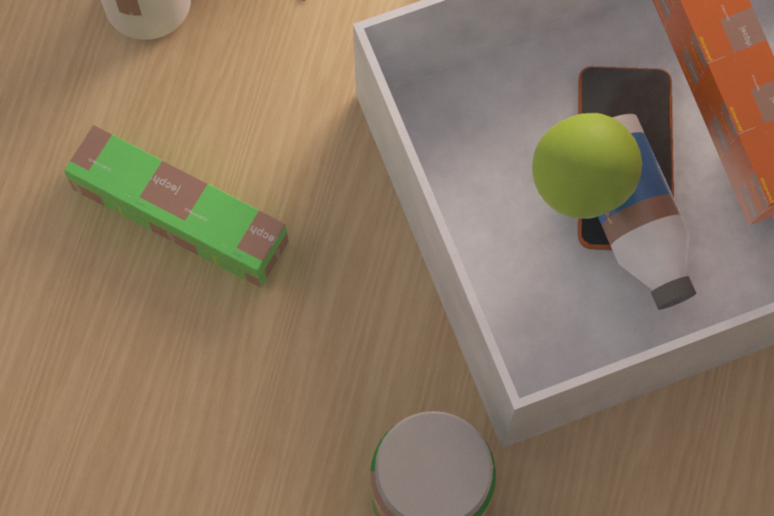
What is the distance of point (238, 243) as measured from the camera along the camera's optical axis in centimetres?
117.3

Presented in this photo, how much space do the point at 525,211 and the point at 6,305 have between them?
395 mm

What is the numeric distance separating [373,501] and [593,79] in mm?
377

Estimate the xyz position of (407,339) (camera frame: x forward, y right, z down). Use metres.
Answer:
(1.192, 0.015, 0.061)

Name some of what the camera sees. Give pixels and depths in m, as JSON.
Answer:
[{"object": "box", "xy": [177, 205], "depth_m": 1.182}]

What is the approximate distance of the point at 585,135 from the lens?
1.099 meters

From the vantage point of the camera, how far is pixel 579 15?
1.261 m

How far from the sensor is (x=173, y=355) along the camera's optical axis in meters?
1.188

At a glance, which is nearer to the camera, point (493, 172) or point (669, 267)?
point (669, 267)

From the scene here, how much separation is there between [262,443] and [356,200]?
20.0 centimetres

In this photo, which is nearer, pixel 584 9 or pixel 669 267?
pixel 669 267

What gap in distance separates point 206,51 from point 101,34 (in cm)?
8.5

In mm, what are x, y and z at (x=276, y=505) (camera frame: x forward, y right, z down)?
(1152, -79, 177)

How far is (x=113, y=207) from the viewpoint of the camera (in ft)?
3.985

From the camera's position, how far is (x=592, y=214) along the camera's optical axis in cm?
112.3

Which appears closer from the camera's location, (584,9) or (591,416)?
(591,416)

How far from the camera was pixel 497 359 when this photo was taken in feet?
3.488

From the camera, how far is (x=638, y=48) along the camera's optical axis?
49.82 inches
